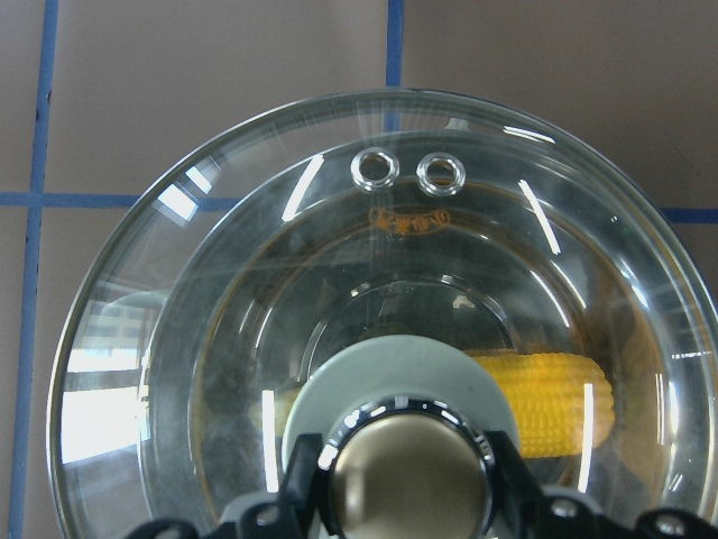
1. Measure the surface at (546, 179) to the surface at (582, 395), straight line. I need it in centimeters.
8.6 cm.
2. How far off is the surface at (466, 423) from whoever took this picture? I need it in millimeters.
137 mm.
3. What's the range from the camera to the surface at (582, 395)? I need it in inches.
8.1 in.
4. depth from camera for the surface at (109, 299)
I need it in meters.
0.195 m.
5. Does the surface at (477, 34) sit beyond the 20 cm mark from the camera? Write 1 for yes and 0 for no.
1
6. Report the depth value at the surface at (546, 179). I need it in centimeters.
19.6 cm.
